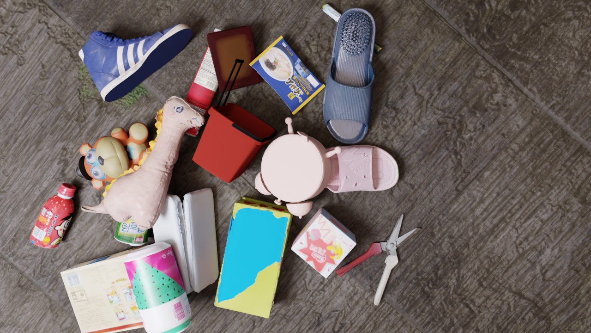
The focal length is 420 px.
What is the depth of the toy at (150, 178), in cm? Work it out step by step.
Opposite edges: (199, 113), (114, 220)
Actual size across the line of sight ~ 26.2 cm
Apparent size = sqrt((199 - 114)**2 + (220 - 113)**2) = 137 px
Distance = focal length * actual size / apparent size = 420 * 26.2 / 137 = 80.3 cm
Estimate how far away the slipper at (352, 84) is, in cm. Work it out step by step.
Opposite edges: (360, 8), (342, 142)
Actual size across the line of sight ~ 26.1 cm
Apparent size = sqrt((360 - 342)**2 + (142 - 8)**2) = 135 px
Distance = focal length * actual size / apparent size = 420 * 26.1 / 135 = 81.2 cm
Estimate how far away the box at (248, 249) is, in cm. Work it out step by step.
Opposite edges: (265, 202), (240, 312)
Actual size across the line of sight ~ 23.3 cm
Apparent size = sqrt((265 - 240)**2 + (312 - 202)**2) = 113 px
Distance = focal length * actual size / apparent size = 420 * 23.3 / 113 = 86.6 cm
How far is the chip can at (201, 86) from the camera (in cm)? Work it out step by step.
Opposite edges: (209, 47), (194, 136)
Actual size across the line of sight ~ 18.4 cm
Apparent size = sqrt((209 - 194)**2 + (136 - 47)**2) = 90 px
Distance = focal length * actual size / apparent size = 420 * 18.4 / 90 = 85.9 cm
